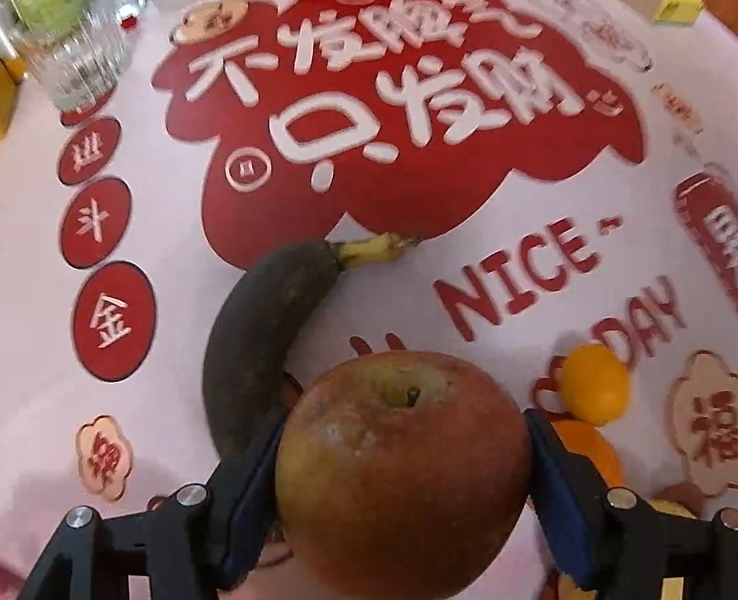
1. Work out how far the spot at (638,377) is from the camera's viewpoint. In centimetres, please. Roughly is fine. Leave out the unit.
17
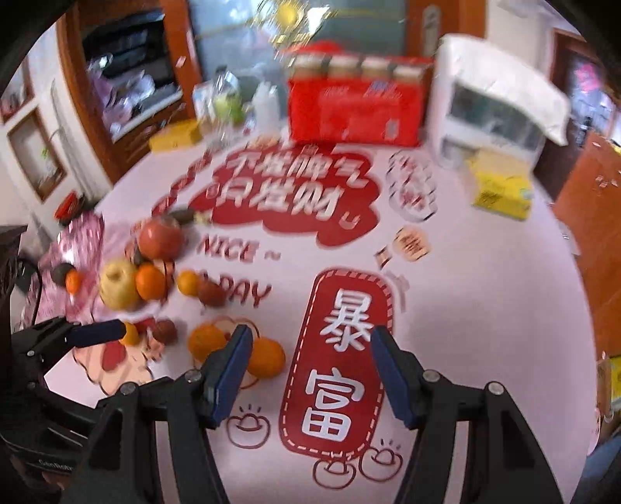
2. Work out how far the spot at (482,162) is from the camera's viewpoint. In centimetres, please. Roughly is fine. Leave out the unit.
32
